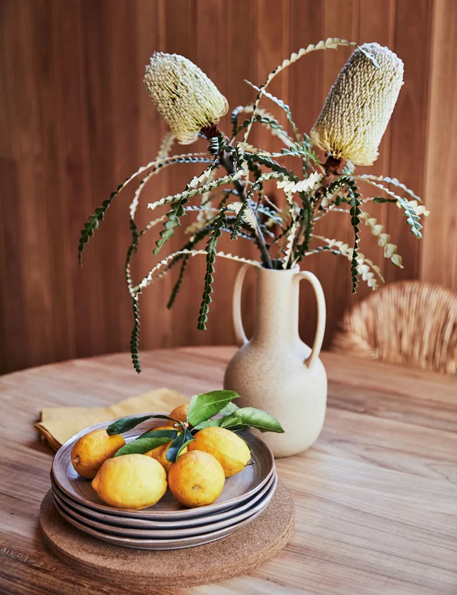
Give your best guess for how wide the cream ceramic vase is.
122 mm.
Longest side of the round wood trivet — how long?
248 mm.
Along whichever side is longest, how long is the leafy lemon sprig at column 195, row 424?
195 mm.
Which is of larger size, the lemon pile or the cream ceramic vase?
The cream ceramic vase.
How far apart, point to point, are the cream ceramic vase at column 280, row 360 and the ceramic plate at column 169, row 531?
323 mm.
